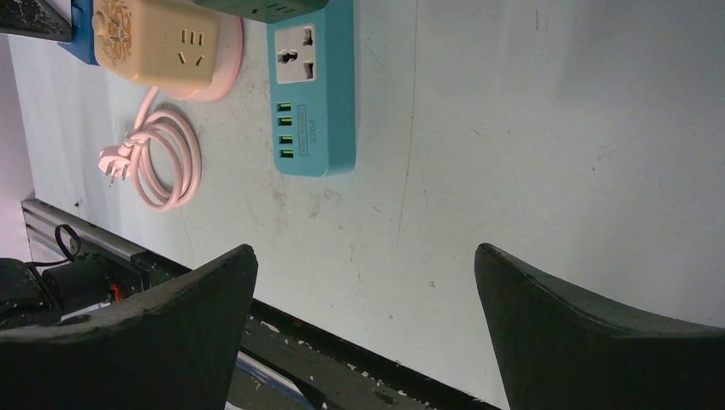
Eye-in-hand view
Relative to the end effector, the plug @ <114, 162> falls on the left.
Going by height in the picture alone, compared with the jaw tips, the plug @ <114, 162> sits higher.
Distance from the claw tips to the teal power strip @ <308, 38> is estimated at 15.0 centimeters.
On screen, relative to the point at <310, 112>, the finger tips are lower.
